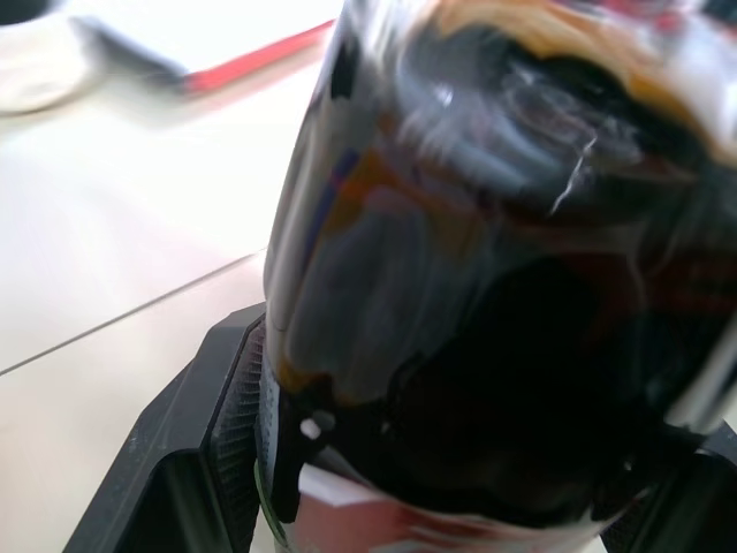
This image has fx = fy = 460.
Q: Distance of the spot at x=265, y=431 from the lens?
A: Approx. 63 millimetres
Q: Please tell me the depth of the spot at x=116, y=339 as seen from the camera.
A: Approx. 159 millimetres
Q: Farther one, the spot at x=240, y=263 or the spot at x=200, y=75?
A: The spot at x=200, y=75
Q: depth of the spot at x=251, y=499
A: Approx. 68 millimetres
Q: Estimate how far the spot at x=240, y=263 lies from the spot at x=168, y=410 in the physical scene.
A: Approx. 132 millimetres
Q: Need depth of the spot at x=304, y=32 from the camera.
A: Approx. 259 millimetres
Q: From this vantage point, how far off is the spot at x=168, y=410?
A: Approx. 63 millimetres
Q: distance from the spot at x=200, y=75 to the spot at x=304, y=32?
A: Approx. 65 millimetres
